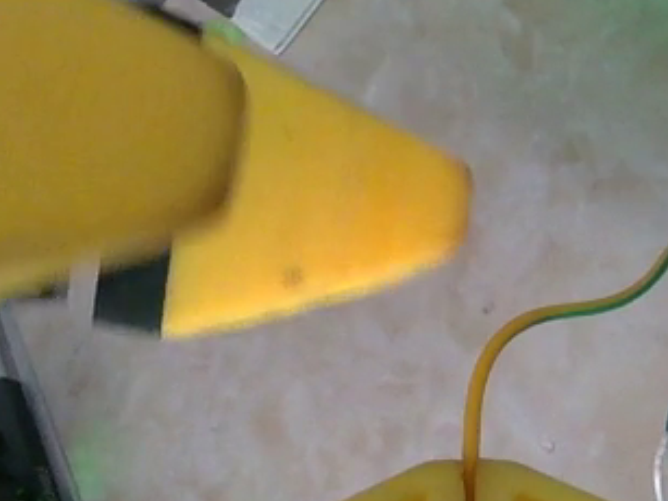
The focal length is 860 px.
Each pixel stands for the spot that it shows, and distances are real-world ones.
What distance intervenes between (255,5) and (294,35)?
0.099ft

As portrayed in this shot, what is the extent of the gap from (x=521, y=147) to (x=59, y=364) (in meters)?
0.287

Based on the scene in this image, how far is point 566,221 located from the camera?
1.006ft

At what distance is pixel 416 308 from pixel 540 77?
10.7 cm

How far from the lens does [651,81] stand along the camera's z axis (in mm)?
305

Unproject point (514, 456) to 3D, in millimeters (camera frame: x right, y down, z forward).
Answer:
(60, 68, 285)

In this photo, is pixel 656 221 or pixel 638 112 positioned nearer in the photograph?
pixel 656 221

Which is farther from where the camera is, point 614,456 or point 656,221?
point 656,221

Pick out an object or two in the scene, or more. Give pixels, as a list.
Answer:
- yellow-green wire [471, 428]

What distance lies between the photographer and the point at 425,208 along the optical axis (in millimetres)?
143

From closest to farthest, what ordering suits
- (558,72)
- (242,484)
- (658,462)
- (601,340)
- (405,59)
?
1. (658,462)
2. (601,340)
3. (558,72)
4. (242,484)
5. (405,59)

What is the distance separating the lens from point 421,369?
0.326 meters

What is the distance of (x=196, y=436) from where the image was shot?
15.47 inches

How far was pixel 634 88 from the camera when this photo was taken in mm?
309

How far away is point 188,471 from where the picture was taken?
0.388 m

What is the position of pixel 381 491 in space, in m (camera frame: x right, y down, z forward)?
(0.005, 0.023, 0.084)

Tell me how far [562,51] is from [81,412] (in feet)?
0.975

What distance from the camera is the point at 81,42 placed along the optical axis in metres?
0.069
